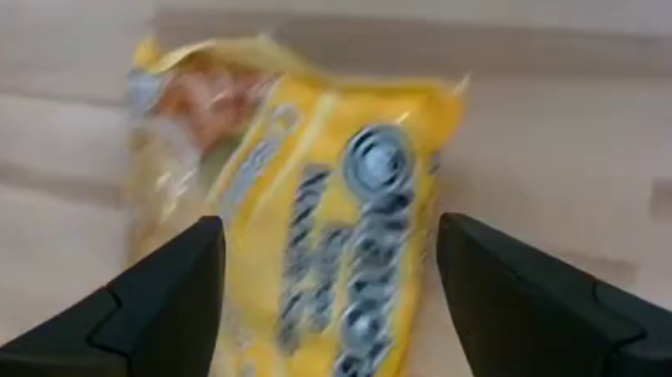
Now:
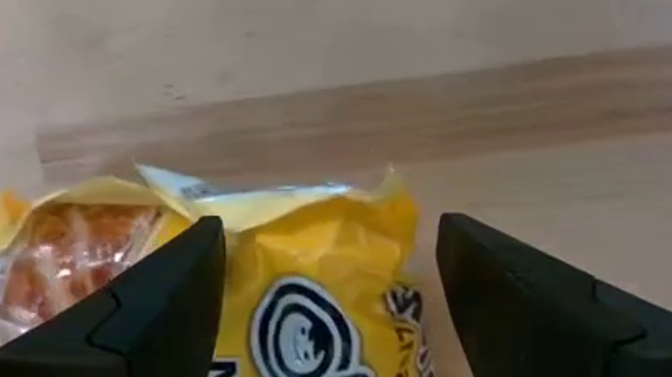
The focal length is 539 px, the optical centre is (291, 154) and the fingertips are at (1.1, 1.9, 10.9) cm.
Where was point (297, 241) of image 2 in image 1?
[390, 106]
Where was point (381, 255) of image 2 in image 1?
[438, 130]
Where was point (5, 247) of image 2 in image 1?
[163, 70]
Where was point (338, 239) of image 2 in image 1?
[417, 112]
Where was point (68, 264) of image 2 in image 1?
[214, 92]
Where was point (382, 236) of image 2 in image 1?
[442, 120]
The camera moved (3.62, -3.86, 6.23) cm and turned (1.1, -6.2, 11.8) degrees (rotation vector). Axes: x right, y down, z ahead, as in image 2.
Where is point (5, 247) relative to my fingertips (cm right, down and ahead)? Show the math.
Same point in image 1: (163, 70)
Lens distortion: small
With the camera's turn undone = (163, 70) rotated by (-1.1, 6.2, -11.8) degrees = (210, 104)
Parallax in x = 210 - 5 = 205 px
Pixels from centre = 210 - 291 = -81 px
Depth = (focal length * move right - pixels from centre * move ahead) / parallax = (539 * 3.62 - (-81) * 6.23) / 205 = (1951.18 - (-504.63)) / 205 = 2455.81 / 205 = 12.0 cm
Right of the camera = (x - centre x) * depth / focal length = (5 - 291) * 12.0 / 539 = -6.4 cm
Down from the camera = (y - centre y) * depth / focal length = (247 - 154) * 12.0 / 539 = 2.1 cm
From the fingertips = (right, down, depth) - fingertips = (-6.4, 2.1, 12.0) - (1.1, 1.9, 10.9) = (-7.5, 0.2, 1.1) cm
If I closed now, would that point be between the fingertips? no
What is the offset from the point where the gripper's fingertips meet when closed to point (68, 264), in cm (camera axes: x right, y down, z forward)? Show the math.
Same point in image 1: (214, 92)
Lens distortion: small
With the camera's turn undone = (214, 92) rotated by (-1.1, 6.2, -11.8) degrees = (263, 114)
Parallax in x = 263 - 68 = 195 px
Pixels from centre = 263 - 291 = -28 px
Depth = (focal length * move right - pixels from centre * move ahead) / parallax = (539 * 3.62 - (-28) * 6.23) / 195 = (1951.18 - (-174.44)) / 195 = 2125.62 / 195 = 10.9 cm
Right of the camera = (x - centre x) * depth / focal length = (68 - 291) * 10.9 / 539 = -4.5 cm
Down from the camera = (y - centre y) * depth / focal length = (264 - 154) * 10.9 / 539 = 2.2 cm
From the fingertips = (right, down, depth) - fingertips = (-4.5, 2.2, 10.9) - (1.1, 1.9, 10.9) = (-5.6, 0.3, 0.0) cm
If I closed now, would that point be between the fingertips? no
